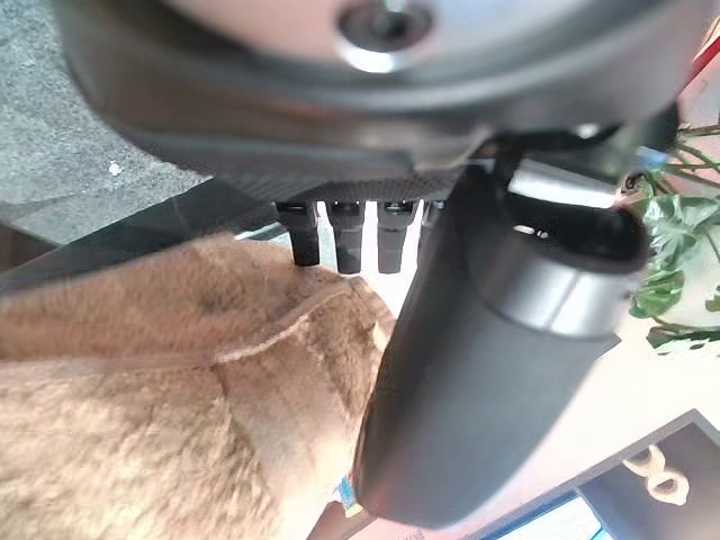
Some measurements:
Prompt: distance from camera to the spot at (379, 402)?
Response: Approx. 8.0 centimetres.

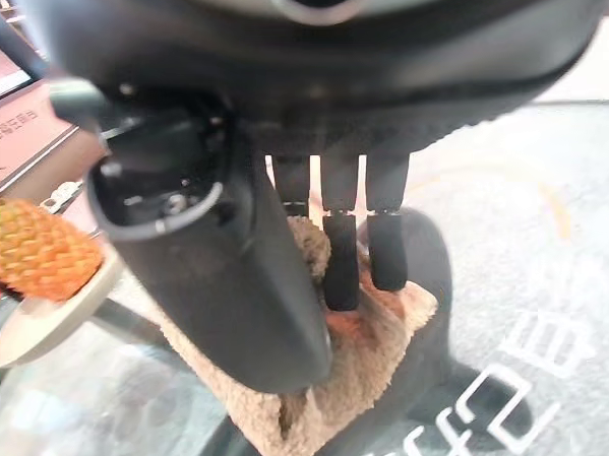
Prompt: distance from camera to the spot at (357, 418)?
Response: Approx. 13.4 centimetres.

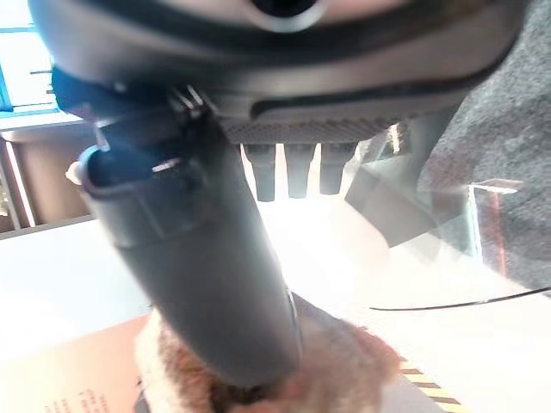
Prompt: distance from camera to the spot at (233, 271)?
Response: Approx. 6.7 centimetres.

